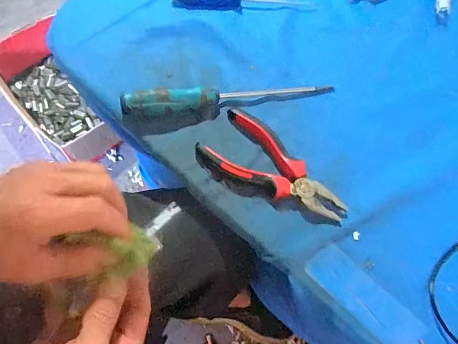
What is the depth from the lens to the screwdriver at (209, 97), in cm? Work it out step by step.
Edges: (121, 108), (333, 86)
Physical size parallel to the image plane ≈ 24.0 cm
Apparent size = √((333 − 121)² + (108 − 86)²) = 213 px
Focal length ≈ 360 px
Depth = focal length × physical size ÷ apparent size = 360 × 24.0 ÷ 213 = 40.6 cm
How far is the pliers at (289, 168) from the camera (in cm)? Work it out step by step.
Edges: (226, 112), (339, 222)
Physical size parallel to the image plane ≈ 16.5 cm
Apparent size = √((339 − 226)² + (222 − 112)²) = 158 px
Depth = focal length × physical size ÷ apparent size = 360 × 16.5 ÷ 158 = 37.6 cm
